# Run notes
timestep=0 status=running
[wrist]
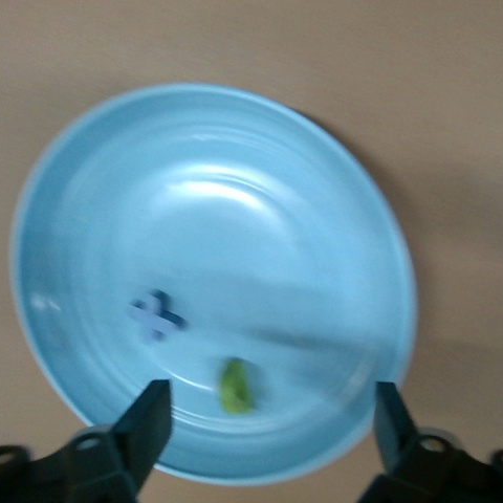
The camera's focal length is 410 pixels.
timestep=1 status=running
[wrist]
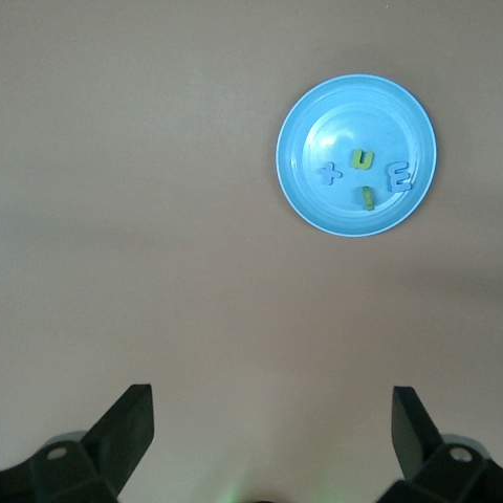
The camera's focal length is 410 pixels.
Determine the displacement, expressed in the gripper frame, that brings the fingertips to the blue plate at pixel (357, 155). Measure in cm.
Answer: right: 8.7 cm, up: 15.9 cm and forward: 37.3 cm
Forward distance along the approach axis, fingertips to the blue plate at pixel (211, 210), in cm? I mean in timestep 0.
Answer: 4.5 cm
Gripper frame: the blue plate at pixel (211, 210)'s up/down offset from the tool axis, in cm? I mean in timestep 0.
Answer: up: 8.1 cm
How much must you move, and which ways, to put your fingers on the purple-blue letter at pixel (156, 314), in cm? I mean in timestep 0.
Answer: left: 6.4 cm, up: 2.7 cm and forward: 5.2 cm
